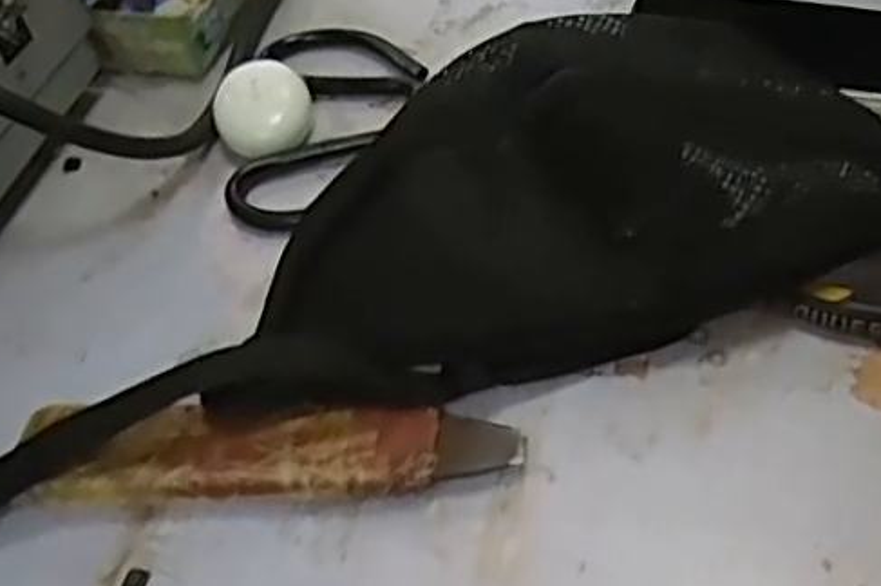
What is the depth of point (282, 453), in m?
0.362
